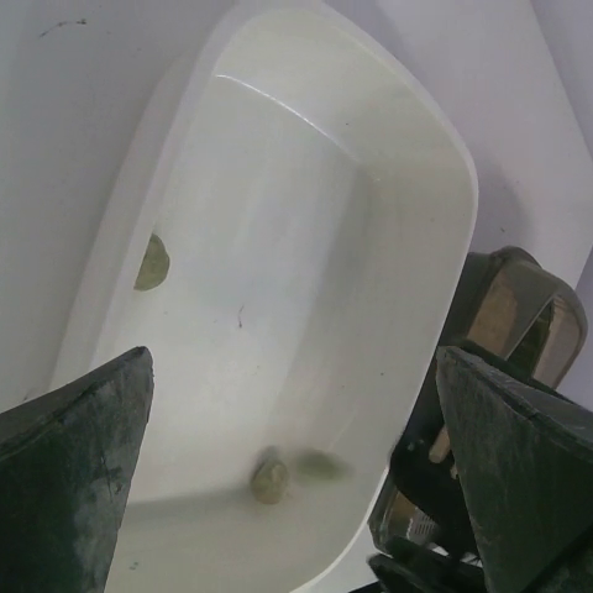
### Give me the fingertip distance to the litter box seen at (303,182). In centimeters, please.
22.2

